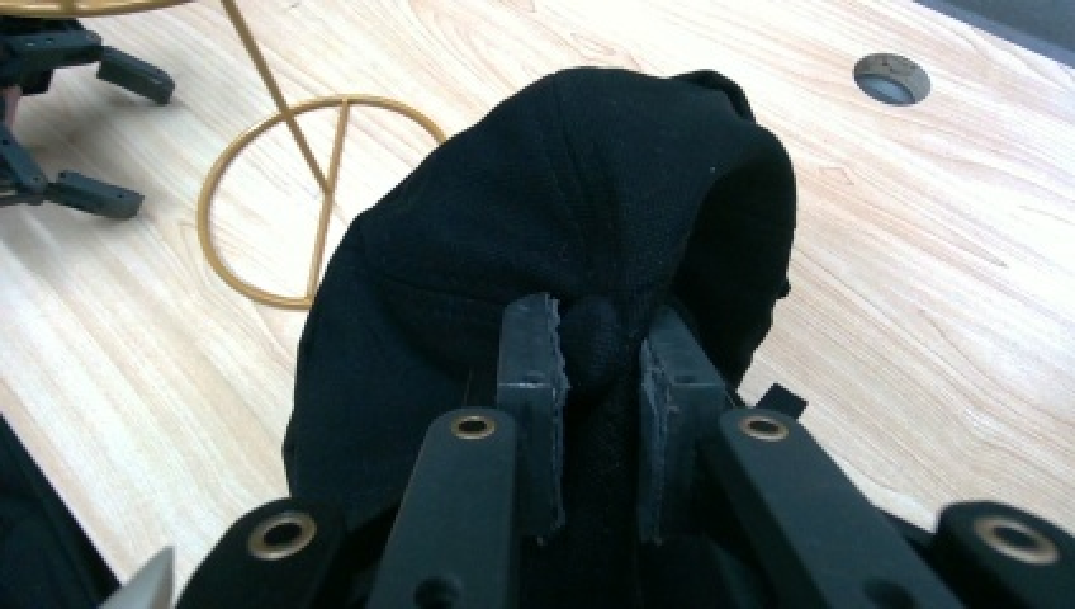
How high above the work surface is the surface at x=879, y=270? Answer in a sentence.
Its height is 0.0cm.
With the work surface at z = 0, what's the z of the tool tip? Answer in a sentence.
I'd estimate 16.5cm.
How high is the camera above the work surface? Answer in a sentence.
It's 26.9cm up.
